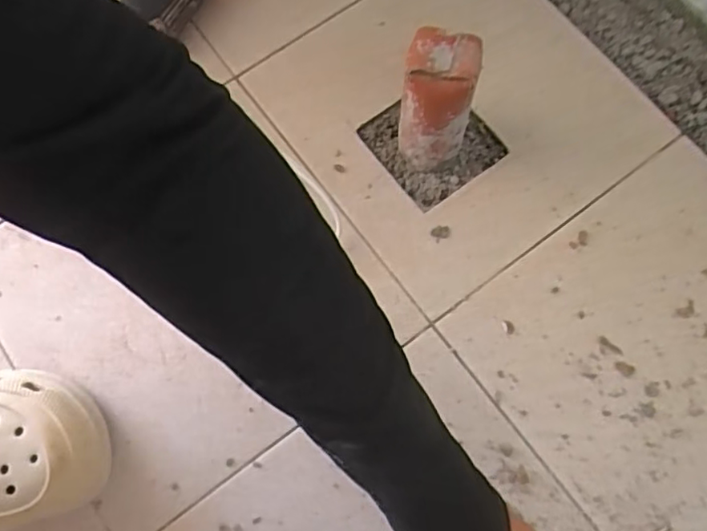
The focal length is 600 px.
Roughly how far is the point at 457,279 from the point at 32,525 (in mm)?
386

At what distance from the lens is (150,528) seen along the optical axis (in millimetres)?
457

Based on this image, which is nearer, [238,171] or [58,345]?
[238,171]

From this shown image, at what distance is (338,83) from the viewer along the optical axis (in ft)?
1.874

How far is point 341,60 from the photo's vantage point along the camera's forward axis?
1.882 ft

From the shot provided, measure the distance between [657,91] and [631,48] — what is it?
0.169 ft

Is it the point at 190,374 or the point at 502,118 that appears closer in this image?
the point at 190,374

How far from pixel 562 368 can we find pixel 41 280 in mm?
442

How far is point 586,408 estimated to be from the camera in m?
0.476

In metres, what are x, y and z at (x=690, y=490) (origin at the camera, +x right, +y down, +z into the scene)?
(0.258, 0.172, 0.457)

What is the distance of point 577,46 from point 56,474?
22.57 inches

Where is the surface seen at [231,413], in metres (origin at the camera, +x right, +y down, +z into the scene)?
(-0.098, 0.119, 0.480)

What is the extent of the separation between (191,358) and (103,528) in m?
0.143

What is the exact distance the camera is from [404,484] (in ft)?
0.950

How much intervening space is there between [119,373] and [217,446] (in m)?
0.103

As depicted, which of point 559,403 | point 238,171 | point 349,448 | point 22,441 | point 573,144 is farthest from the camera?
point 573,144

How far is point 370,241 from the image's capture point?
52.1 centimetres

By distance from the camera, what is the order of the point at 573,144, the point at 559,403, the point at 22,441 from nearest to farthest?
the point at 22,441 → the point at 559,403 → the point at 573,144

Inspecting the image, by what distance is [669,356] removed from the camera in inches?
19.19

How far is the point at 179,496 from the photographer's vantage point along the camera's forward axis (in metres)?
0.463

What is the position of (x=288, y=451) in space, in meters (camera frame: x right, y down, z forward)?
(-0.051, 0.147, 0.473)

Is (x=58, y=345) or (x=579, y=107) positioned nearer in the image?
(x=58, y=345)

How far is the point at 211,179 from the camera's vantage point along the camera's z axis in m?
0.238
